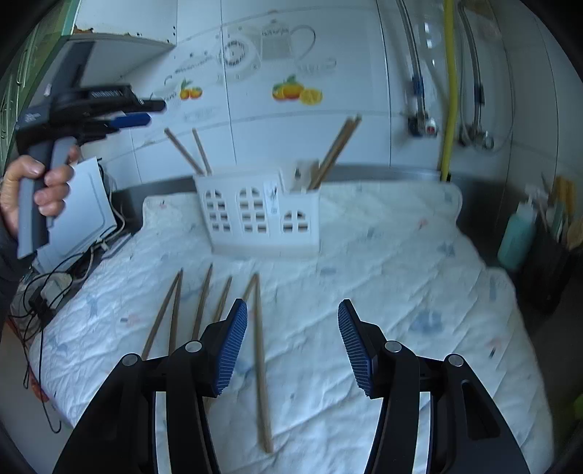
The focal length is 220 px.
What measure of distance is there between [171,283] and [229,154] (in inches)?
12.05

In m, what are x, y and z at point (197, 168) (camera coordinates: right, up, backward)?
(-0.141, 0.120, -0.305)

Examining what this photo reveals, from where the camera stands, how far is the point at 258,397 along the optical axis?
0.17m

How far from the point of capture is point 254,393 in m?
0.17

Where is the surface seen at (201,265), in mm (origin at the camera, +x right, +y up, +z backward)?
(-150, -29, -358)

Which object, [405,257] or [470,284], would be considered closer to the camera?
[470,284]

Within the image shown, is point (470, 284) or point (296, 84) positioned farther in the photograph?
point (296, 84)

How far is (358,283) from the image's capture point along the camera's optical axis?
0.29 metres

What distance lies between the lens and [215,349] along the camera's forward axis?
74 mm

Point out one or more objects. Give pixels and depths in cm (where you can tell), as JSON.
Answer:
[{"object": "white quilted mat", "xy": [383, 277], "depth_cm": 29.5}, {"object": "white appliance", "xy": [82, 215]}, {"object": "white slotted utensil caddy", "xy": [261, 215], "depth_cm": 32.6}, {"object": "teal bottle", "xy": [517, 233]}]

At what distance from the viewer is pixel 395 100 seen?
1.086 ft

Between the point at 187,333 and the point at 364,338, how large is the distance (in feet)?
0.76

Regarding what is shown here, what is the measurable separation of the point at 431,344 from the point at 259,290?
8.86 inches

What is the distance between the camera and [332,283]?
0.30 meters

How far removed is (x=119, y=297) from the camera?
0.29 meters

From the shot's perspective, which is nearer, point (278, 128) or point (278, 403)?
point (278, 403)

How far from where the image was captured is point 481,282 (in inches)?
9.34

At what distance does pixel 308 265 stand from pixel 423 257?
19.1 centimetres
